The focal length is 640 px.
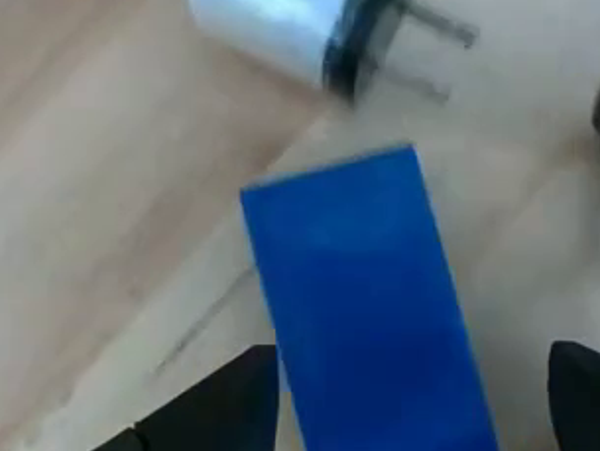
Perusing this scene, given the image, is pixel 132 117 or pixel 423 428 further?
pixel 132 117

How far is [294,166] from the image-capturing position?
5.47 inches

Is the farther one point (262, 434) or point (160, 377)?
point (160, 377)

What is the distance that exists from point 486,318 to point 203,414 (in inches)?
2.93

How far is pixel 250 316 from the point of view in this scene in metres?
0.14

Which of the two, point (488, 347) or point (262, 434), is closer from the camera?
point (262, 434)

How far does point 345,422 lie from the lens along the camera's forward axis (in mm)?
115

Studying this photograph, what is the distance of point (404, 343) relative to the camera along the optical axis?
116 mm

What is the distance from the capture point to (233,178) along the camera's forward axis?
0.14 metres

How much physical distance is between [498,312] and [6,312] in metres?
0.10

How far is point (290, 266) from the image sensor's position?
0.12 meters

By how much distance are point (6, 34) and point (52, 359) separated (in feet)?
0.23

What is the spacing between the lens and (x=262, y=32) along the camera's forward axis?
121 mm

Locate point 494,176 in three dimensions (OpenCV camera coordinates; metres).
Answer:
(0.042, -0.011, 0.136)

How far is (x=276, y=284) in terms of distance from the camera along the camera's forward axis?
0.12 metres

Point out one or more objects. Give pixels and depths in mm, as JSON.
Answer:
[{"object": "blue block", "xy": [370, 327], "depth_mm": 117}]

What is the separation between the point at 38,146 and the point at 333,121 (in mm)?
62

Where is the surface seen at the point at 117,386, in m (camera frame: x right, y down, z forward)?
(-0.037, 0.033, 0.134)
